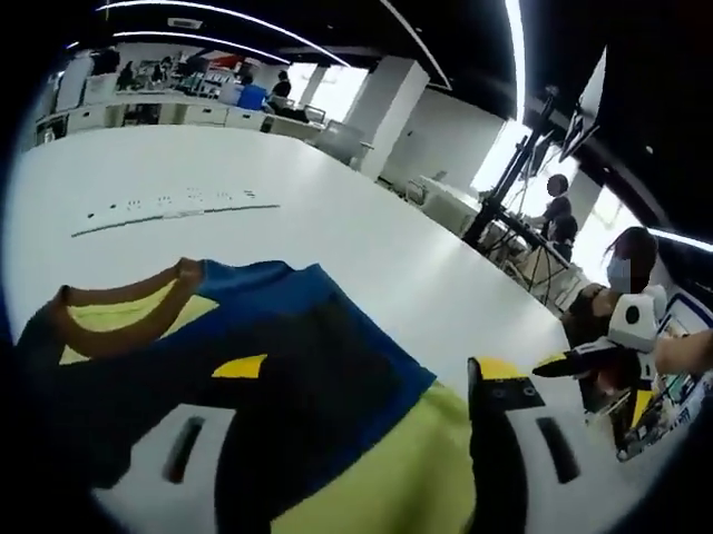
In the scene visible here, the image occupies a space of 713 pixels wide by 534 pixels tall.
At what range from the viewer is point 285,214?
28.7 cm

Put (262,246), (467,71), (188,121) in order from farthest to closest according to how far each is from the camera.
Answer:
(467,71), (188,121), (262,246)

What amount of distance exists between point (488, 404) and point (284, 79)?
471.0 cm

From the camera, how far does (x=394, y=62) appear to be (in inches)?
118.92

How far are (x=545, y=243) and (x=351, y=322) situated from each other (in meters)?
0.674

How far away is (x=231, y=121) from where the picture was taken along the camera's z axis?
1.534 metres

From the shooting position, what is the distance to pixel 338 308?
17.9 cm

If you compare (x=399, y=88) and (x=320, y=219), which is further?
(x=399, y=88)

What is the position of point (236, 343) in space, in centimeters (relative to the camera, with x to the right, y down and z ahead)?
(-7.7, 4.8, 11.7)

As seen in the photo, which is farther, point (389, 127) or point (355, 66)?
point (355, 66)

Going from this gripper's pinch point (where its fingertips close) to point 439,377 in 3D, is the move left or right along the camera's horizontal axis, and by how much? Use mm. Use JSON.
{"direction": "right", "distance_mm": 63}

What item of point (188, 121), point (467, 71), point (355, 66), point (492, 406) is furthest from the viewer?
point (355, 66)

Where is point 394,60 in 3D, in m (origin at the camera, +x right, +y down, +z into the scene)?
(0.492, -3.575, 3.011)

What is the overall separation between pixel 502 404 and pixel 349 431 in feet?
0.274

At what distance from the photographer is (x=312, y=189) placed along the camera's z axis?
1.313 feet

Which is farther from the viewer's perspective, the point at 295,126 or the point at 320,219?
the point at 295,126

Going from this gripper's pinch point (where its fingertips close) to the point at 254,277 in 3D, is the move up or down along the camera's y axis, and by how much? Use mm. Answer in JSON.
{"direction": "up", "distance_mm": 38}

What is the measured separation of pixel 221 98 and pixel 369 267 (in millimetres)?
2765

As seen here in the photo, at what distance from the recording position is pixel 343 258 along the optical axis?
0.855 feet

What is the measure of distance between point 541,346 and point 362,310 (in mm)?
328

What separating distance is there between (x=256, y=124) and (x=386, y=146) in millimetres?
2679

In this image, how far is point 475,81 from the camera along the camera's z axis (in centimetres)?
291.9

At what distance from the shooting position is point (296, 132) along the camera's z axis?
7.385 ft

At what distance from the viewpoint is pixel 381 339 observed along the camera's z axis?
0.563 feet

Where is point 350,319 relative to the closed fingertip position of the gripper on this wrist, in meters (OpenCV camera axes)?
(-0.010, -0.006, 0.051)

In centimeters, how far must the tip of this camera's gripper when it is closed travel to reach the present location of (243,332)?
7.4

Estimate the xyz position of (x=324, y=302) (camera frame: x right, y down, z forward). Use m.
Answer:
(-0.033, 0.032, 0.180)
